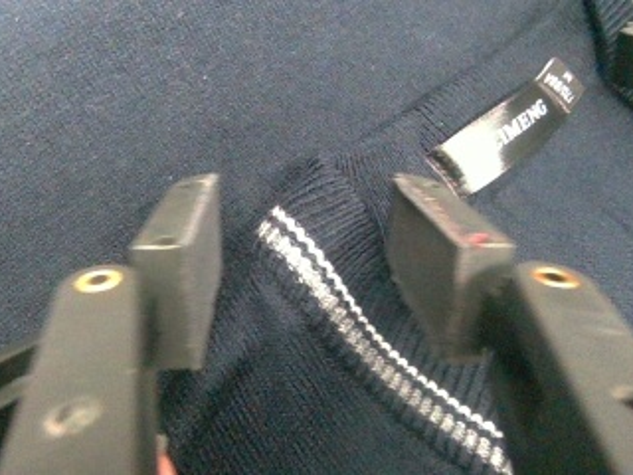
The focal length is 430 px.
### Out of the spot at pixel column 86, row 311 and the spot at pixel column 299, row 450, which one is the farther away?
the spot at pixel column 299, row 450

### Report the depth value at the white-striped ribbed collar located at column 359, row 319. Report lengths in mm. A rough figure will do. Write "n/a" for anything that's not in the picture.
approx. 96 mm

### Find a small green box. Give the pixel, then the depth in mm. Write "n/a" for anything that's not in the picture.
n/a

